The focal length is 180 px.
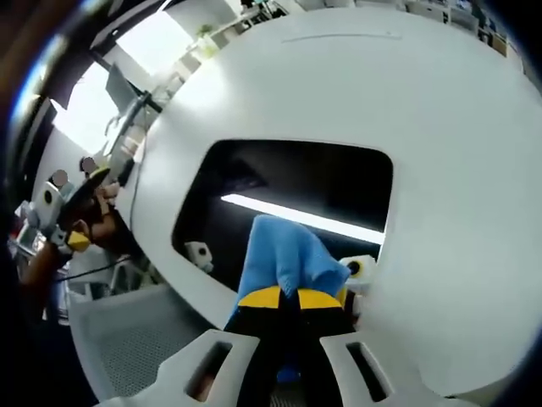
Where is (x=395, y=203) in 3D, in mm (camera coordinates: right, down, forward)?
(92, -4, 123)

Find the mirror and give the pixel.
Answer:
[279, 182]

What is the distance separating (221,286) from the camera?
0.16 metres

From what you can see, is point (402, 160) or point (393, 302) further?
point (402, 160)

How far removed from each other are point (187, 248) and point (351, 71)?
329 mm

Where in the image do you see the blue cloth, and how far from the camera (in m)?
(284, 254), 0.118 m

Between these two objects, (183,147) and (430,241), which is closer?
(430,241)

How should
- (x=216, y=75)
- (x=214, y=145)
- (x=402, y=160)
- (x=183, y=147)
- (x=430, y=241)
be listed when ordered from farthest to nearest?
(x=216, y=75)
(x=183, y=147)
(x=214, y=145)
(x=402, y=160)
(x=430, y=241)

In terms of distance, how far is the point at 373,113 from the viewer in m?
0.16

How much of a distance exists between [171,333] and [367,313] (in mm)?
207

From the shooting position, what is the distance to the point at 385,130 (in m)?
0.15

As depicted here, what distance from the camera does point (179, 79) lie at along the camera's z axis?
2893 mm

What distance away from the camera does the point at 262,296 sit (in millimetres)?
92

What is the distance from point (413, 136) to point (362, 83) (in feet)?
0.35

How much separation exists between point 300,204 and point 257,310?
0.317 feet

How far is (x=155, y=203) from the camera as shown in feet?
0.87

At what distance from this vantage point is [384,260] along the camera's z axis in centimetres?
11.4

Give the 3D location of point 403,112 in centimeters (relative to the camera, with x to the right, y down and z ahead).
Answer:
(13.7, -10.6, 14.3)

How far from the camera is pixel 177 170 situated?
0.866 feet
